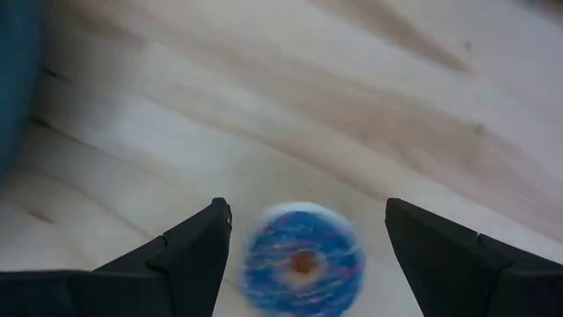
At what distance from the camera does the blue mini donut at pixel 302,259 appear? -> Somewhere near 103 millimetres.
In its own camera frame, must the tool tip rise or drop to point straight at the blue mini donut at pixel 302,259? -> That's a move down.
If I wanted my jaws lined up with the blue mini donut at pixel 302,259, how far would I slide sideways? -> Looks like 4 millimetres to the left.
